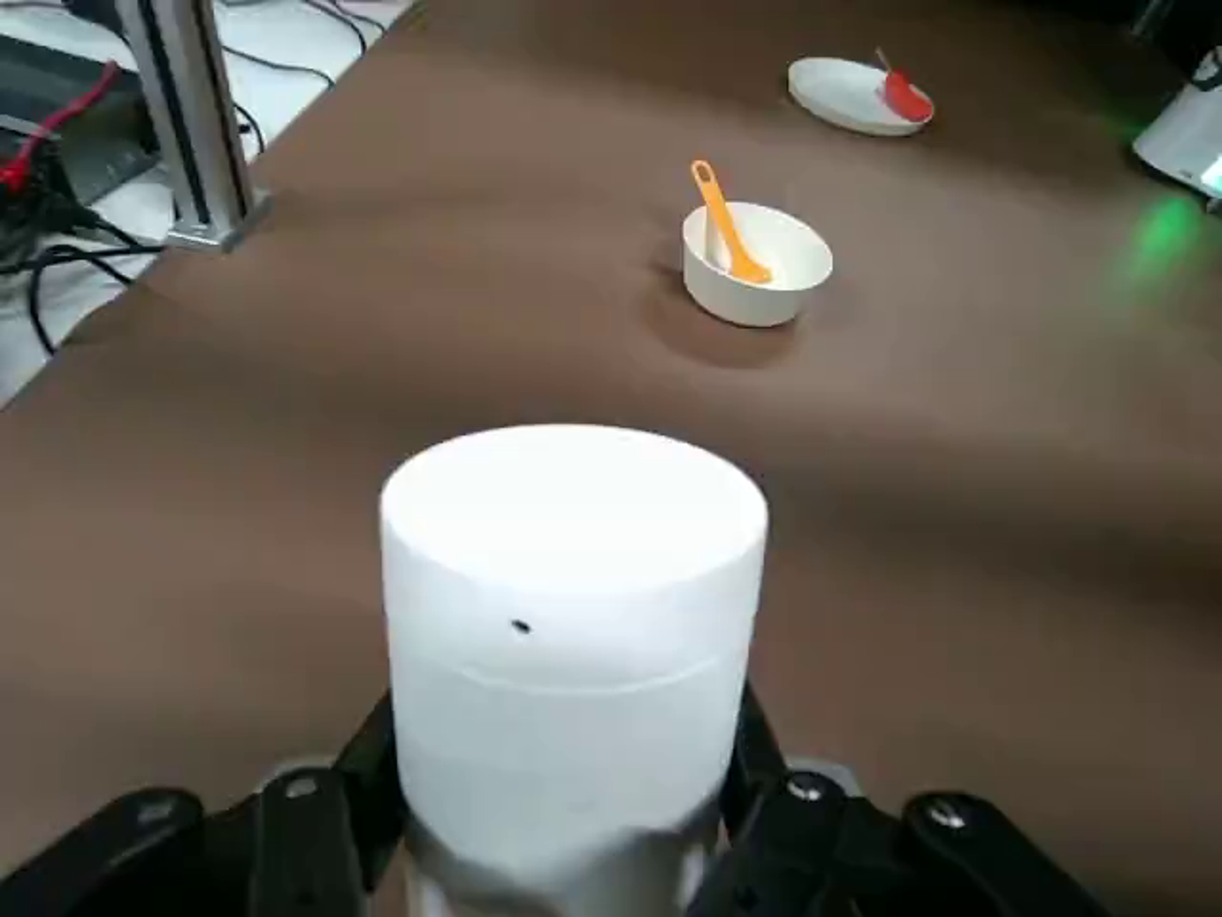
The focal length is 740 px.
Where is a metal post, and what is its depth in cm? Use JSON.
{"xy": [191, 115], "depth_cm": 48.4}
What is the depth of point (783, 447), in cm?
49.4
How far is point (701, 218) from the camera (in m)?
0.59
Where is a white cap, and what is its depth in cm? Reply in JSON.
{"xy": [573, 553], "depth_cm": 8.9}
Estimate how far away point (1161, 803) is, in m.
0.37
